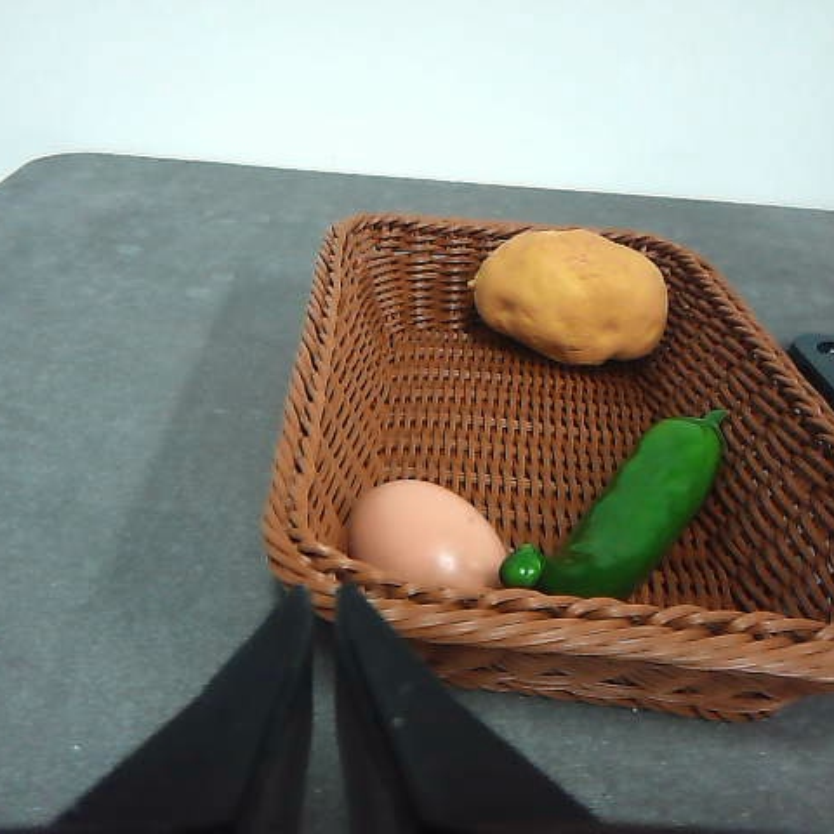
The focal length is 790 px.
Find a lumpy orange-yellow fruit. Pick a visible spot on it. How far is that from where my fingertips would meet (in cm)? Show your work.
Where the fingertips would meet: at (330, 607), depth ≈ 12.3 cm
Lumpy orange-yellow fruit: at (570, 296), depth ≈ 37.2 cm
Forward = object depth − fingertip depth = 37.2 − 12.3 = 24.9 cm
Right of the fingertips ≈ 11.5 cm
Down from the fingertips ≈ -8.7 cm
Distance = √(forward² + right² + down²) = √(24.9² + 11.5² + (-8.7)²) = 28.8 cm
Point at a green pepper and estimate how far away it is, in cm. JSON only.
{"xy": [629, 513], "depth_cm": 26.8}
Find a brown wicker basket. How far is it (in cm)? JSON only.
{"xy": [355, 376], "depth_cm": 33.5}
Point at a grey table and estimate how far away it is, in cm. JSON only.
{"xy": [16, 450], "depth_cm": 34.1}
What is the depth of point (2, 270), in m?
0.493
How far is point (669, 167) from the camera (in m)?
0.701
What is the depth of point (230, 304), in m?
0.474
